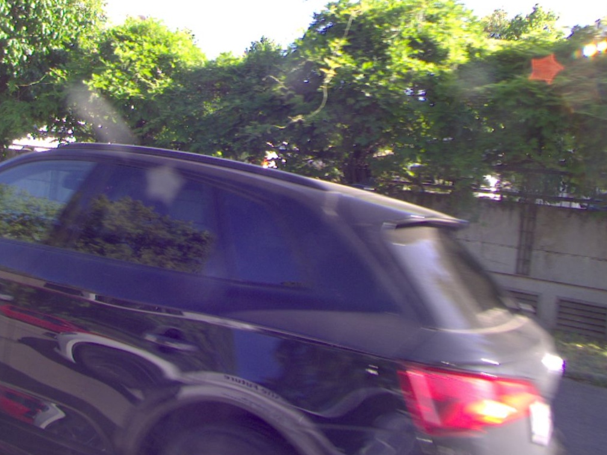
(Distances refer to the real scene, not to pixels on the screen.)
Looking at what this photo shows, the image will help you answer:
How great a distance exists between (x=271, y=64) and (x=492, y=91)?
3593 mm

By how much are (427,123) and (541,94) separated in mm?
1561

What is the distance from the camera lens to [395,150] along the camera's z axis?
28.1ft

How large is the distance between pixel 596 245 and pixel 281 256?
7748 mm

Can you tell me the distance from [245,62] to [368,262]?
352 inches

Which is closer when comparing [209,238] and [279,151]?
[209,238]

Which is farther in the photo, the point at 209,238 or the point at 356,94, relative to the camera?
the point at 356,94

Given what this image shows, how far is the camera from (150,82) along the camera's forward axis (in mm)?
10936

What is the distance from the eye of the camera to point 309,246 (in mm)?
2142

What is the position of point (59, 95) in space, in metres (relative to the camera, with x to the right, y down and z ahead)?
(-4.64, -2.40, 10.71)

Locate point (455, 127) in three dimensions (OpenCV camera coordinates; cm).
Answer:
(204, -131, 833)

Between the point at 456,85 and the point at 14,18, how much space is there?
8.73m

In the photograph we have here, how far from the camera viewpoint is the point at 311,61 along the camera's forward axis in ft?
27.1

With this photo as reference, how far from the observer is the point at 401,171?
8.86 metres

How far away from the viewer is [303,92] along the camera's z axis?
367 inches

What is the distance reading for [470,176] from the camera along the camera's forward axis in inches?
314

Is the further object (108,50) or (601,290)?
(108,50)

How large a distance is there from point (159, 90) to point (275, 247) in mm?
8886

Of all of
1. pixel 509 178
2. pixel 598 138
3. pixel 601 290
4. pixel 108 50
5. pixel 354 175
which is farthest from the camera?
pixel 108 50

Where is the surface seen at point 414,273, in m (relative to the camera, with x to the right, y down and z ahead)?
(0.38, 0.15, 2.15)

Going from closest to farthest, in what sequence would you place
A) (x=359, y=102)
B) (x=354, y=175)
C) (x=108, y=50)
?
(x=359, y=102)
(x=354, y=175)
(x=108, y=50)

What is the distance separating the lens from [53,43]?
36.8 feet

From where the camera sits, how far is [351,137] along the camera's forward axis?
31.9 ft
